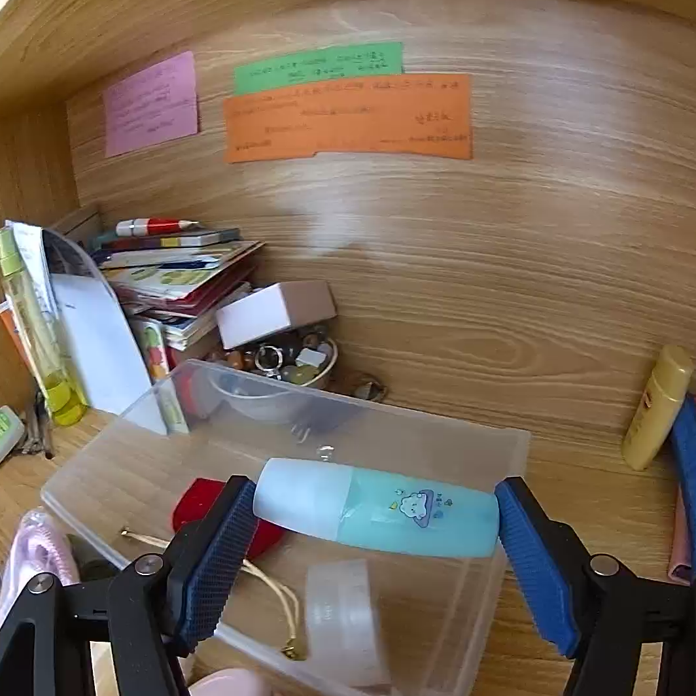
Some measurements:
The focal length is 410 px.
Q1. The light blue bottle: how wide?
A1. Roughly 22 millimetres.

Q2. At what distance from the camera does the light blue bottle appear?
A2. Roughly 105 millimetres.

